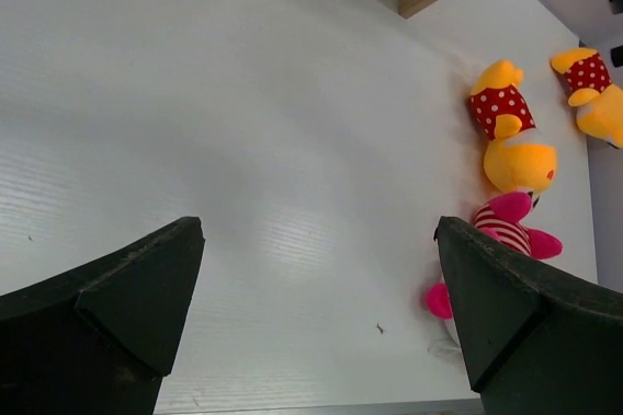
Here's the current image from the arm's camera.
Measured end to end, the toy at x=602, y=104 is approximately 19.7 centimeters.
The picture puts the toy at x=602, y=104 at a depth of 76.8 centimeters.
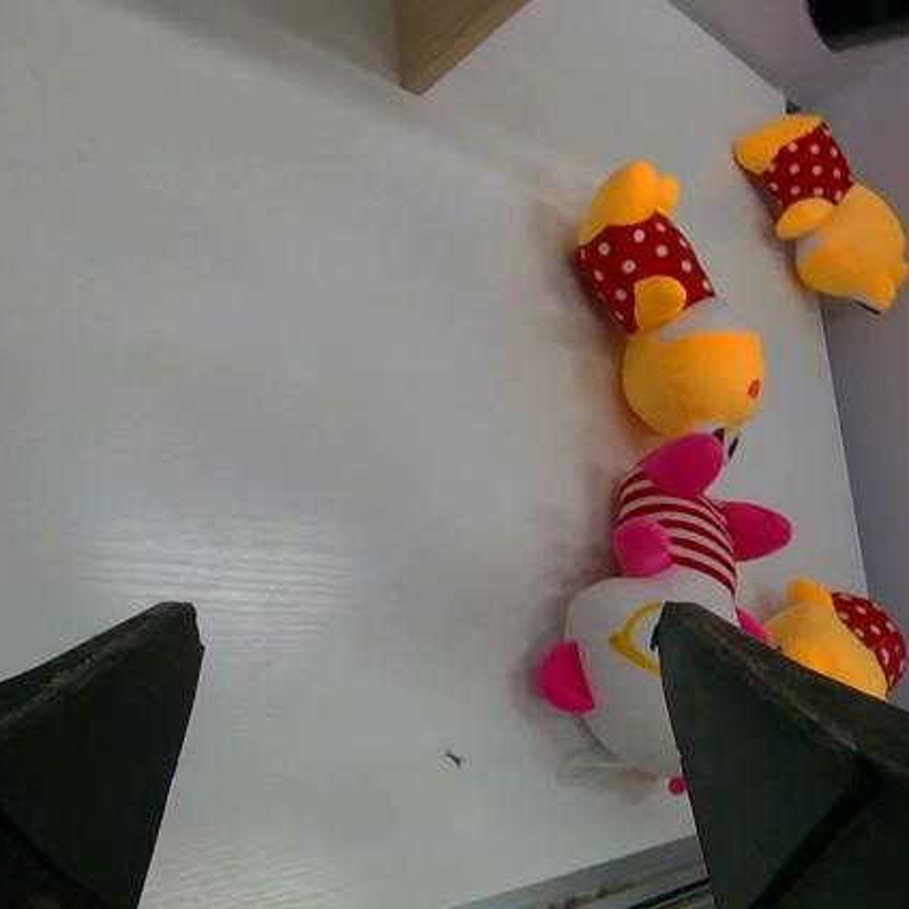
The picture puts the toy at x=852, y=245 at a depth of 75.3 centimeters.
